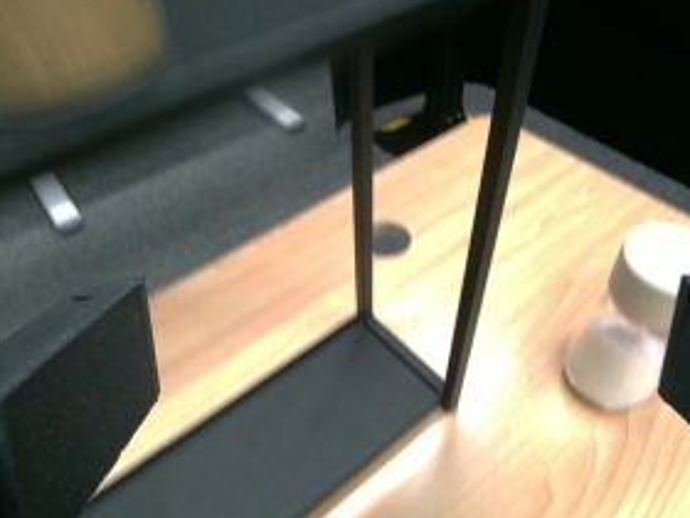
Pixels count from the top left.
Would you say the surface at <168, 339> or the surface at <649, 252> is farther from the camera?
A: the surface at <649, 252>
B: the surface at <168, 339>
B
Is it the surface at <553, 321> or the surface at <92, 447> that's farther from the camera?
A: the surface at <553, 321>
B: the surface at <92, 447>
A
How far apart are the surface at <649, 252> and the surface at <545, 388> in real space, point to point?
A: 24.0 centimetres
B: 14.7 centimetres
B
From this vantage point, how far off is the surface at <622, 309>?
A: 30.8 centimetres
B: 6.5 centimetres
C: 14.2 centimetres
A
